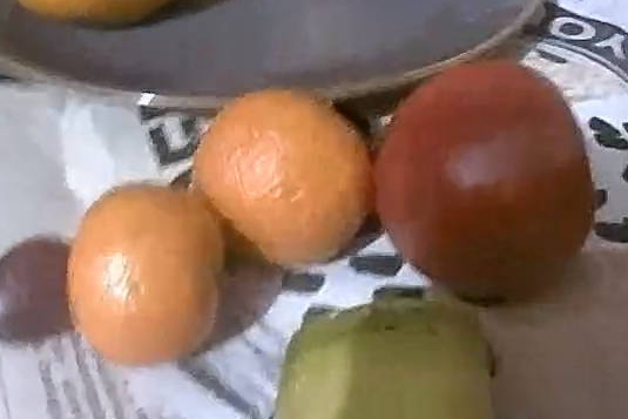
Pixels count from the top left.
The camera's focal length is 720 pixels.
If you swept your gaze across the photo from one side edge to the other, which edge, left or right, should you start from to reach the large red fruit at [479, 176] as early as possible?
right
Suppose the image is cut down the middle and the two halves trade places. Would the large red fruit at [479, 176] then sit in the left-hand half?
yes
